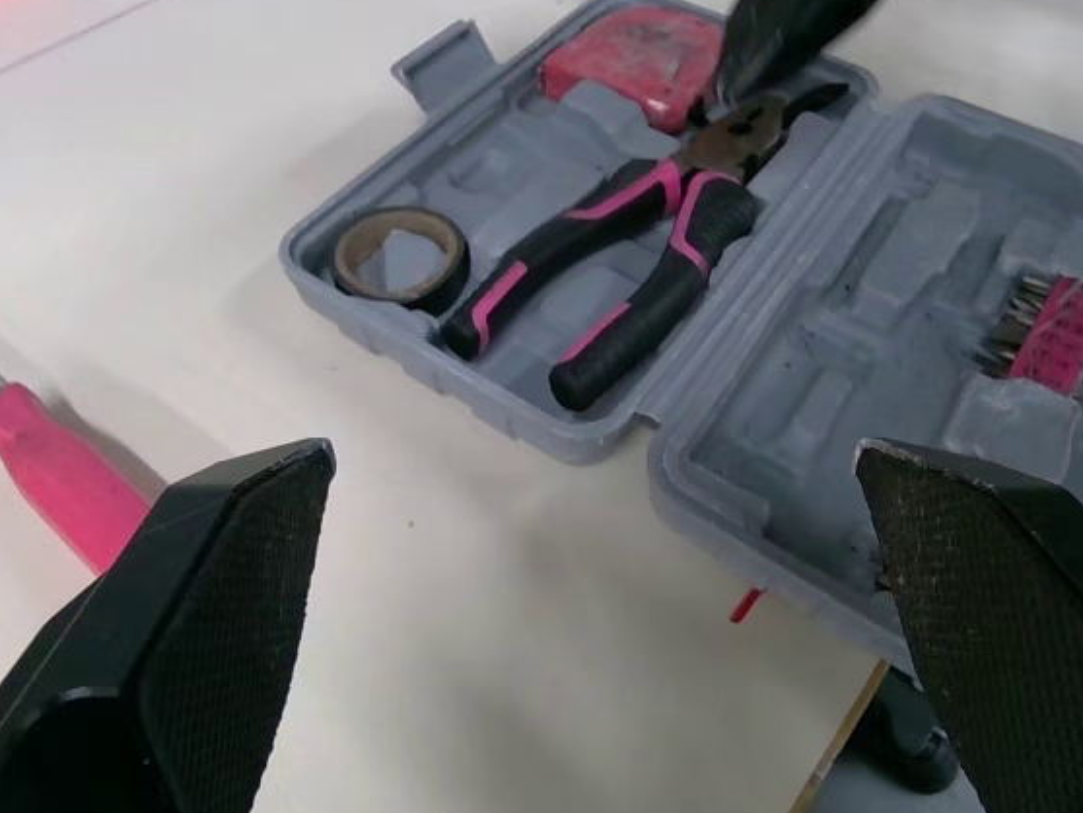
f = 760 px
> Does nudging the pink bit strip on its right side, as the camera sees it, move it farther or closer, relative to the tape roll?
[1] farther [2] closer
[2]
> If the image is cropped to the columns between its right edge and the pink bit strip's center, is the tape roll's center inside the crop?
[1] no [2] yes
[1]
